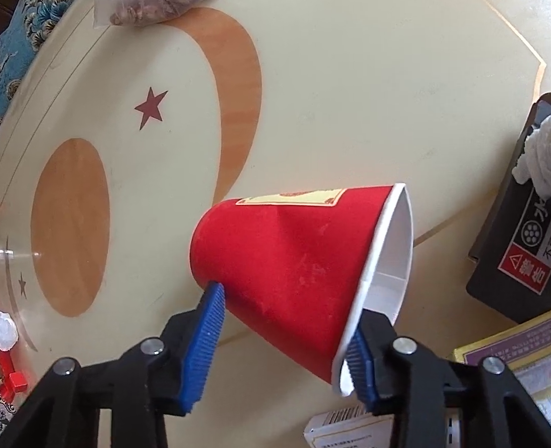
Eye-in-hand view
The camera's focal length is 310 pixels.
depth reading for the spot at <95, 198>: 25.2 cm
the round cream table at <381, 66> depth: 15.4 cm
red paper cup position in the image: <295, 272>
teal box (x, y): not in view
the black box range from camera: 10.1 cm
